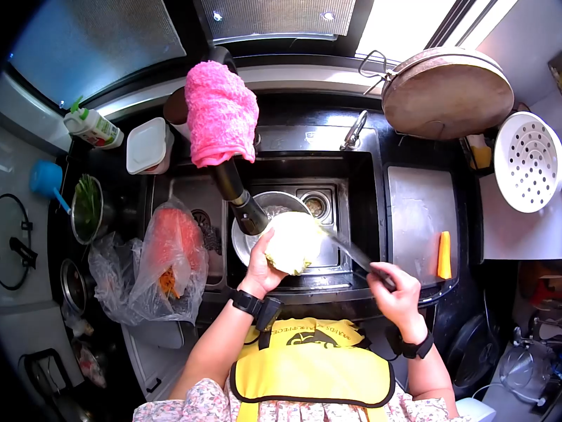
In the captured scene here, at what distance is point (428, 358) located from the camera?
0.806 feet

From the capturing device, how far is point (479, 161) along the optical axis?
432 millimetres

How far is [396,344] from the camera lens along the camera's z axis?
307mm

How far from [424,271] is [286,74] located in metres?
0.625

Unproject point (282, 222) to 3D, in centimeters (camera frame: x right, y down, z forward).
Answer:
(0.3, 2.4, 44.9)

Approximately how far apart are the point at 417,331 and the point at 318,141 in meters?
0.485

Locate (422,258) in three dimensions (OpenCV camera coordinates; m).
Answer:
(0.367, 0.128, 0.470)

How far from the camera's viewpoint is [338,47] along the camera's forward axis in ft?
1.372

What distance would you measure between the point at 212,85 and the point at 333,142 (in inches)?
16.62

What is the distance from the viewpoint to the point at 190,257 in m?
0.484

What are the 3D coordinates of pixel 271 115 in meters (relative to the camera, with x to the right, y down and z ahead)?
(-0.030, -0.253, 0.539)

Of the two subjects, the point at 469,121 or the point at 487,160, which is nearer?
the point at 469,121

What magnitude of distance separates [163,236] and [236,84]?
40.3cm

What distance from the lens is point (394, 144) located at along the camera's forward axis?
51.9 centimetres

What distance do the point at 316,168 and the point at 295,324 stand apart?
22.92 inches

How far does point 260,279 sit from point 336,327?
0.189 meters

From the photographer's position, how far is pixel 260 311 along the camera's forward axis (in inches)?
14.62

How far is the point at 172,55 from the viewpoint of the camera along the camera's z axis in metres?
0.368

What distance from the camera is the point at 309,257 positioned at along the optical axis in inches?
16.97
